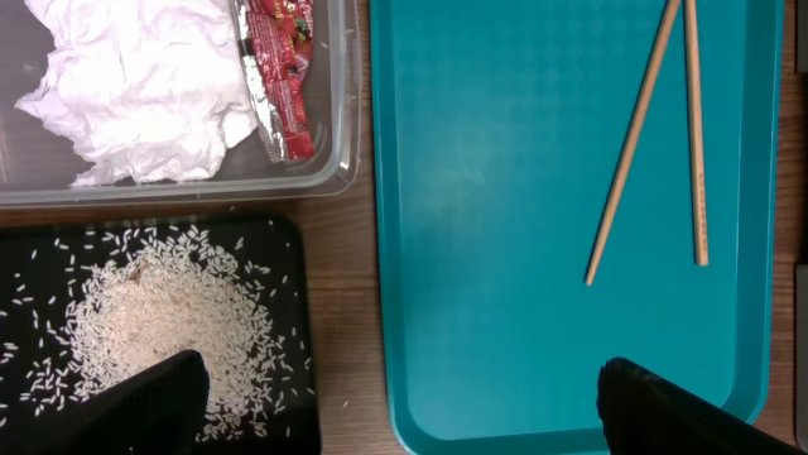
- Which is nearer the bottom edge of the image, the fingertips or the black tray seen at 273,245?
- the fingertips
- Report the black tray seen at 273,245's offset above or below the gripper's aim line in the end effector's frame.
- 0.072 m down
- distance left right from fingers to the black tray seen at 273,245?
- 0.097 m to the left
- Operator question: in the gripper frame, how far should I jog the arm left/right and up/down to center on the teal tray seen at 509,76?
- 0.078 m to the right / 0.040 m up
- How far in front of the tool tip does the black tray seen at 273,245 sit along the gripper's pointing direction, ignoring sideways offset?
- ~0.195 m
